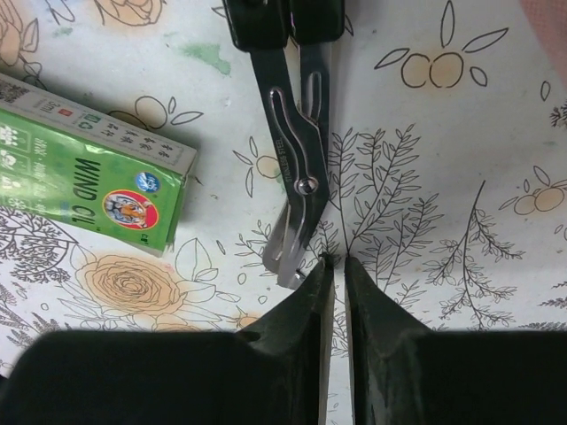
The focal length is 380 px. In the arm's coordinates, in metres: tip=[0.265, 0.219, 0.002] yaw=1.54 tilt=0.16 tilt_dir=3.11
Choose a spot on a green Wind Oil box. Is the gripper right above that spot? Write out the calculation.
Green Wind Oil box: pixel (62, 164)
Spot straight below the gripper: (339, 262)
Gap right in the image ≈ -0.072 m
Gap up in the image ≈ 0.058 m
Image right, in the arm's axes = (cos(yaw), sin(yaw)) = (cos(1.54), sin(1.54)) = (0.031, 1.000)
Image up, in the arm's axes = (-sin(yaw), cos(yaw)) = (-1.000, 0.031)
Move = gap right × image right + gap up × image up = -0.072 × (0.031, 1.000) + 0.058 × (-1.000, 0.031) = (-0.060, -0.070) m
Goal = tip + move = (0.265, 0.219) + (-0.060, -0.070) = (0.205, 0.149) m
Length of the move = √((-0.060)² + (-0.070)²) = 0.092 m
Lined up (within 0.02 m)? 0.092 ≥ 0.02, so no
